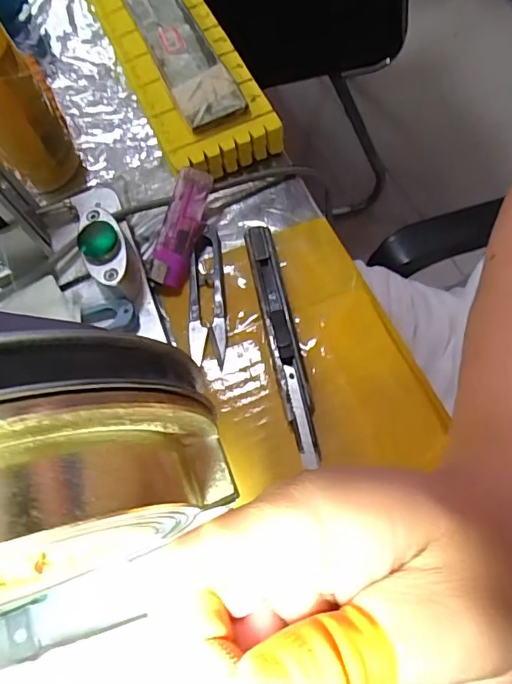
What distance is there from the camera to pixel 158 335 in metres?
0.306

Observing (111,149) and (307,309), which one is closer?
(307,309)

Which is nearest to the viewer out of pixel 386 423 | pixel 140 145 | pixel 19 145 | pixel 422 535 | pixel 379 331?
pixel 422 535

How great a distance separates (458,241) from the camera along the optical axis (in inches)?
17.95

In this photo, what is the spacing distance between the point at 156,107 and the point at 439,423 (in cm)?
29.3

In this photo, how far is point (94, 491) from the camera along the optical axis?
10.8 centimetres

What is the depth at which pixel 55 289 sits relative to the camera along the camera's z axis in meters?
0.311

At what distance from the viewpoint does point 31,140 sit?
0.343m

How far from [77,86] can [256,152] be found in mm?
188

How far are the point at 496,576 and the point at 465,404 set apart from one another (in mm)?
96

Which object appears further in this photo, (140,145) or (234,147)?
(140,145)

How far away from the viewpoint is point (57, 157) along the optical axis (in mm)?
368

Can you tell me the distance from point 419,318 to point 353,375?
0.155 meters

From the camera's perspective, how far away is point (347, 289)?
0.314m

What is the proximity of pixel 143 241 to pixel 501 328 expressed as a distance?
9.28 inches

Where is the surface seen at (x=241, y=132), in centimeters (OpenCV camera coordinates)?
(-1.0, -14.6, 35.4)

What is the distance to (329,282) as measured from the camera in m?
0.319

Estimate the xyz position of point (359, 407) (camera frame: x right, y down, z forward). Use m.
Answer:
(0.057, 0.036, 0.279)

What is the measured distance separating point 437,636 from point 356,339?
19.7 centimetres

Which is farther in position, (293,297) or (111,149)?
(111,149)

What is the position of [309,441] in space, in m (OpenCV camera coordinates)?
(0.029, 0.053, 0.272)

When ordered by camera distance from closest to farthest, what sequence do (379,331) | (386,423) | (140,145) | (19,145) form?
(386,423) → (379,331) → (19,145) → (140,145)

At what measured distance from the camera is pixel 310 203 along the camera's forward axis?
35.5 cm
